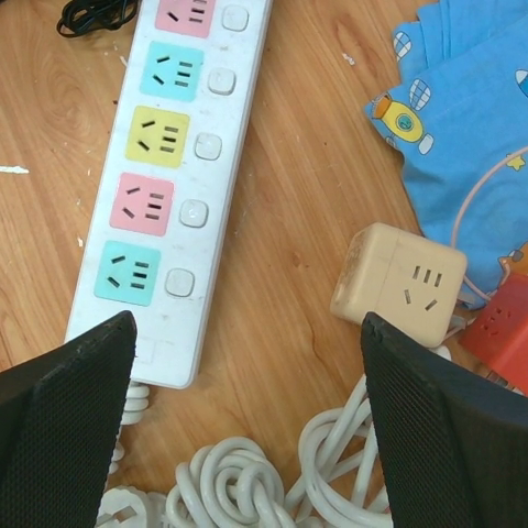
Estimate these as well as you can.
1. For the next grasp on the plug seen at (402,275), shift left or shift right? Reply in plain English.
Compared with the jaws, the plug seen at (402,275) is off to the right.
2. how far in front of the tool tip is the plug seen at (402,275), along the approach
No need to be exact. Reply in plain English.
Looking down the gripper's axis, the fingertips are behind the plug seen at (402,275) by 0.08 m.
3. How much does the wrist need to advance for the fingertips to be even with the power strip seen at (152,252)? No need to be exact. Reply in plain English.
Depth-wise, along the approach, the power strip seen at (152,252) lies in front of the fingers by 0.10 m.
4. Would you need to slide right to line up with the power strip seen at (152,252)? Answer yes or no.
No.
